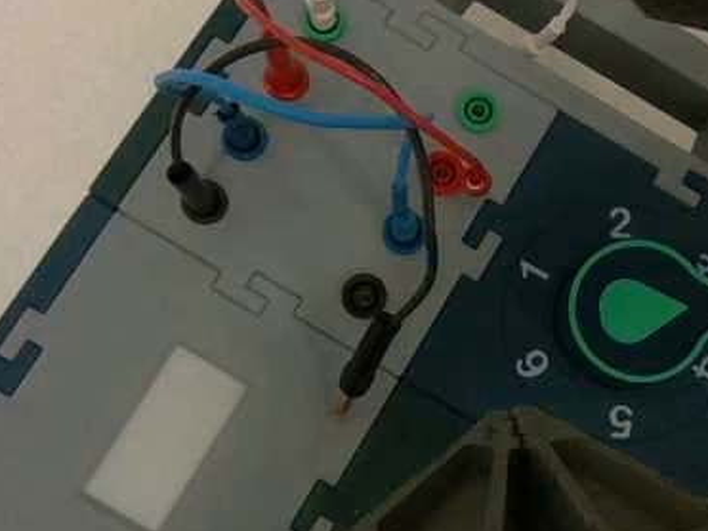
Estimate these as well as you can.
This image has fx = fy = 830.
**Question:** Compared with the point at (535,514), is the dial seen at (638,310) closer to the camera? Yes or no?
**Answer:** No

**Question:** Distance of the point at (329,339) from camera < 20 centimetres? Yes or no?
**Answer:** No

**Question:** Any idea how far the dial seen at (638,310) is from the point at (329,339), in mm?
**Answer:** I get 91 millimetres.

